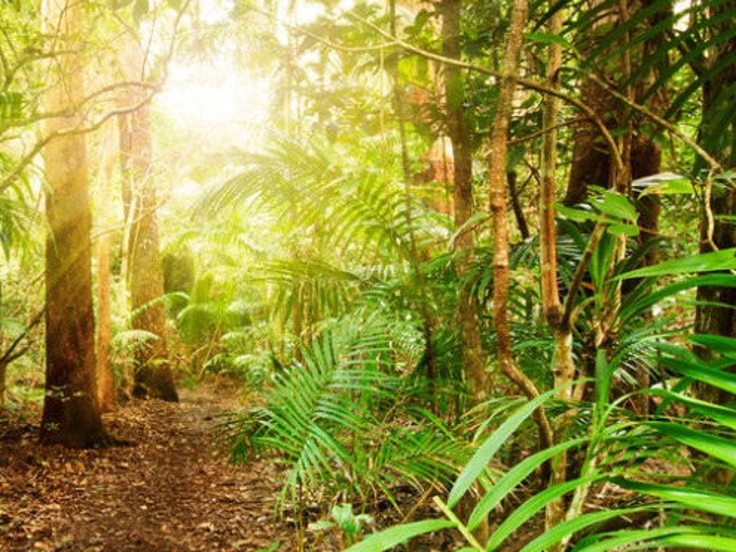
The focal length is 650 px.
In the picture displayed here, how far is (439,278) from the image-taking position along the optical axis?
2814 millimetres

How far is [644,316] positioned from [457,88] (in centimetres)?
106

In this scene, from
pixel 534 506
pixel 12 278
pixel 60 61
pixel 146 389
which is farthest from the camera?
pixel 146 389

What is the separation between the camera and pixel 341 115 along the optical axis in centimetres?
336

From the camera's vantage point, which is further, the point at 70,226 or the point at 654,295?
the point at 70,226

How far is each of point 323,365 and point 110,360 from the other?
4843 millimetres

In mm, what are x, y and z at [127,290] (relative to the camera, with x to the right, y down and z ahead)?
(-3212, 199, 8076)

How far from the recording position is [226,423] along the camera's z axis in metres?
3.23

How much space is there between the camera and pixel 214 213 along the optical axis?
298 centimetres

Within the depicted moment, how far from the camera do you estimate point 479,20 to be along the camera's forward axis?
3703 millimetres

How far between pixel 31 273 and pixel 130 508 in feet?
8.20

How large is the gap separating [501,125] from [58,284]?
4.47 metres

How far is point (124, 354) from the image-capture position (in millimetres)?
7095

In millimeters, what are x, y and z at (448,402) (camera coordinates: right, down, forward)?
(288, 512, 2698)

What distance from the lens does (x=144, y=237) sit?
27.1 feet

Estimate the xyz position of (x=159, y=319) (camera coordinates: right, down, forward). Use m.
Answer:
(-2.81, 0.58, 8.24)

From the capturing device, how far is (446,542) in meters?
3.11

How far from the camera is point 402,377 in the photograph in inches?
97.2

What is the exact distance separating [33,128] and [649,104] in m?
4.08

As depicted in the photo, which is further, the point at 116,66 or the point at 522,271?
the point at 116,66

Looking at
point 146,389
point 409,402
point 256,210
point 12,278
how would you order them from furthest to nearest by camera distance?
point 146,389 > point 12,278 > point 256,210 > point 409,402

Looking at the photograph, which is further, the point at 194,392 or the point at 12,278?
the point at 194,392

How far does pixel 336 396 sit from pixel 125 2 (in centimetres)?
210
